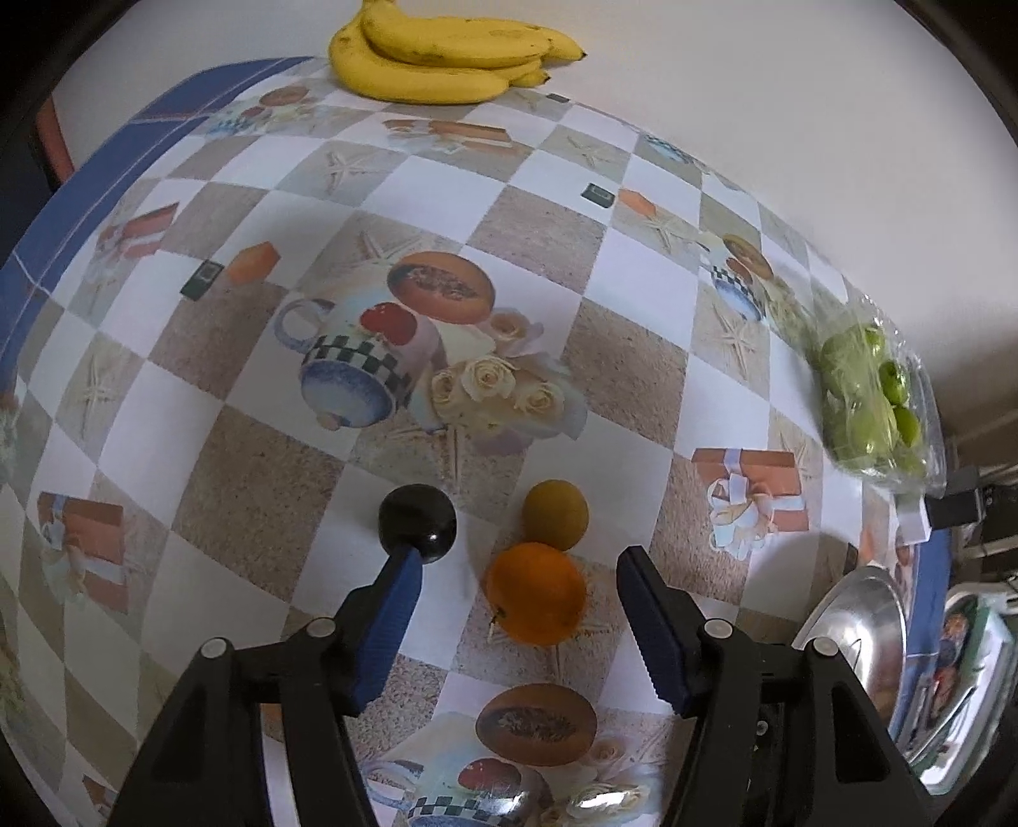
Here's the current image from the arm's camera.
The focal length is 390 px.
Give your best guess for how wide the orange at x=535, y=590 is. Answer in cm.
Roughly 3.1 centimeters.

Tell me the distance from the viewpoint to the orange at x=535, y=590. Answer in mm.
Around 119 millimeters.

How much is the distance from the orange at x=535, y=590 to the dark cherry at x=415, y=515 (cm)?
It's about 4.6 centimeters.

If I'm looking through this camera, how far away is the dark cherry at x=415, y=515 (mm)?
About 126 millimeters.

